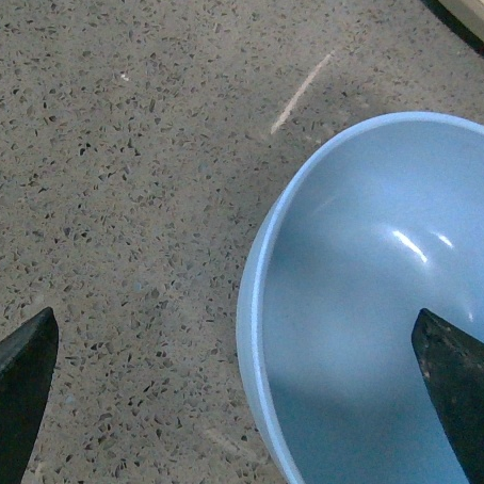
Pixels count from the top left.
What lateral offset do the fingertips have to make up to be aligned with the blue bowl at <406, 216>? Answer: 7.5 centimeters right
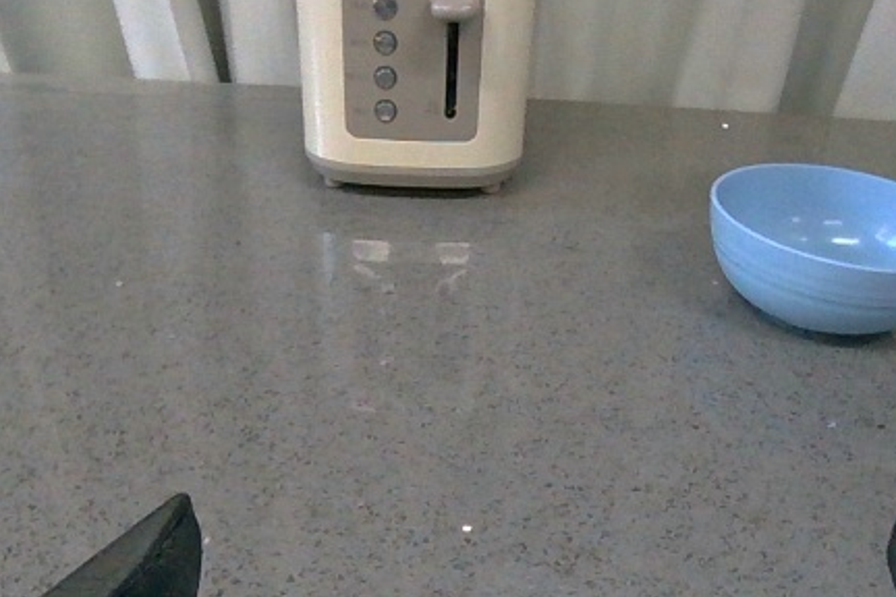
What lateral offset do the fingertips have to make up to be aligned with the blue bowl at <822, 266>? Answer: 15.5 centimeters right
